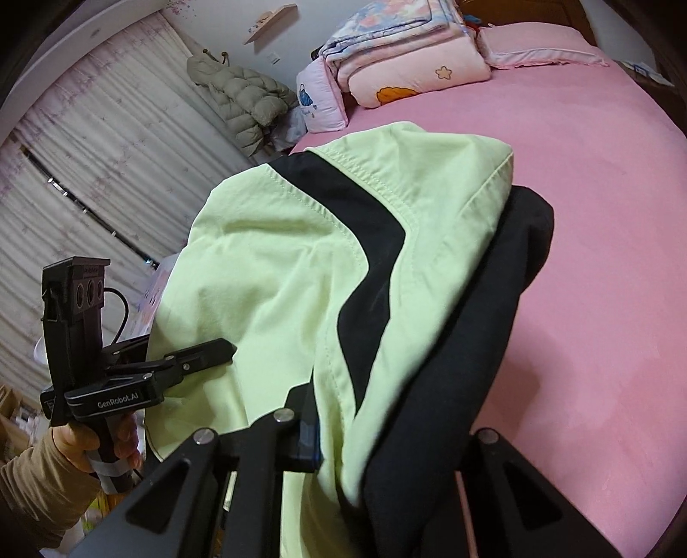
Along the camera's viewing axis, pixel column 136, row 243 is 1.28 meters out.
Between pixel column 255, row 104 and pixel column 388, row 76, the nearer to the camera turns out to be pixel column 388, row 76.
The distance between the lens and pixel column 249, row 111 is 1.28 meters.
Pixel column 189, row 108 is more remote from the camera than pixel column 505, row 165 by 1.21 meters.
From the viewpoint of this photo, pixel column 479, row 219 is 0.07 meters away.
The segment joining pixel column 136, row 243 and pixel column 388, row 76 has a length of 1.70 meters.
